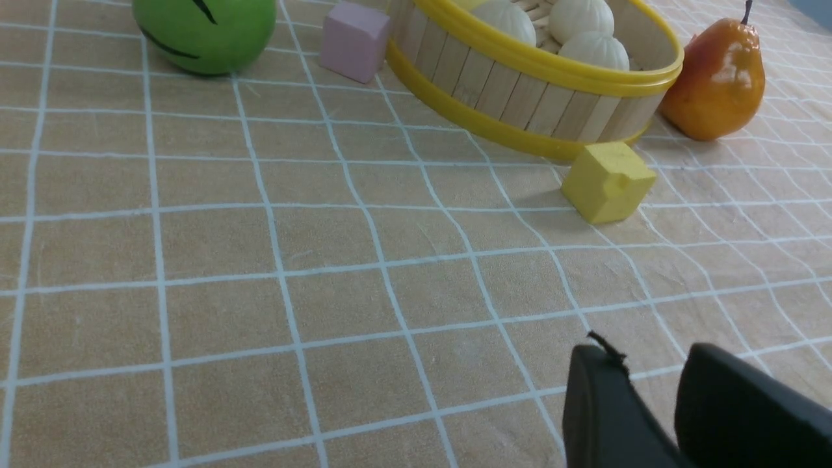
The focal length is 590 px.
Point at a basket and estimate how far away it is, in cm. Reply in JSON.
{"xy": [547, 104], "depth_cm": 36.4}
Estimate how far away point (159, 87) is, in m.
0.321
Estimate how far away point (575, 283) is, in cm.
31.1
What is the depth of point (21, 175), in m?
0.252
